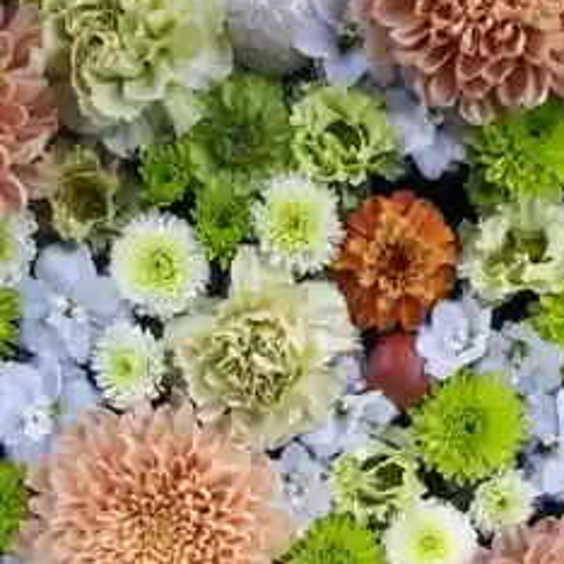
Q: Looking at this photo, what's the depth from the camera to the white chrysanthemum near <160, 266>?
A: 90.1 cm
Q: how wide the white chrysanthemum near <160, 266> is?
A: 4.2 cm
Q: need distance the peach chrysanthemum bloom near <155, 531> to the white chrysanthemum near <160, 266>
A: 10.6 cm
